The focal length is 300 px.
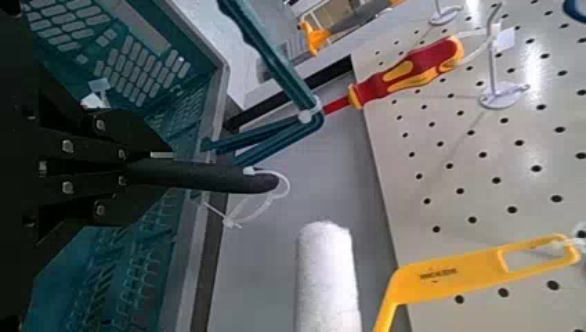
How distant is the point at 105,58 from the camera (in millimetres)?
318

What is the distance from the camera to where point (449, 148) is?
292mm

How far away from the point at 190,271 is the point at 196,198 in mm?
58

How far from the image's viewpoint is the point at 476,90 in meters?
0.311

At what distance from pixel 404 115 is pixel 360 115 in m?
0.091

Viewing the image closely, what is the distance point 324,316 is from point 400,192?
163 millimetres

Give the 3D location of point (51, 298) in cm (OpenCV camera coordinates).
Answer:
(-20.9, 11.2, 25.5)

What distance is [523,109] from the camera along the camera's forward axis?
10.71 inches

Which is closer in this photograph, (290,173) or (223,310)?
(223,310)

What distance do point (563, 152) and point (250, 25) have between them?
25.7 cm

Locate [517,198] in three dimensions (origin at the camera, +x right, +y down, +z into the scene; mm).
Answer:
(178, 24, 236)

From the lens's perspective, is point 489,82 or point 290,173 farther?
point 290,173

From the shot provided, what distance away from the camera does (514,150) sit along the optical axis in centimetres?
25.7

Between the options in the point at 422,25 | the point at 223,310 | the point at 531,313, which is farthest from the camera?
the point at 422,25

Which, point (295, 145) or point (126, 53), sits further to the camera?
point (295, 145)

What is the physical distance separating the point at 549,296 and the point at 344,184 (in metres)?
0.220

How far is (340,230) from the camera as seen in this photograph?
214 millimetres

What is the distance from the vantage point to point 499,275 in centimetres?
15.7

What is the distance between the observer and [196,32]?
0.314 metres

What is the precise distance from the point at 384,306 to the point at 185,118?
263 millimetres

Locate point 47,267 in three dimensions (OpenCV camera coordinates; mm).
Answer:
(-217, 88, 261)

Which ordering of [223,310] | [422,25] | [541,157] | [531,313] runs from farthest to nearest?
[422,25] > [223,310] > [541,157] > [531,313]

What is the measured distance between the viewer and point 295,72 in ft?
0.600
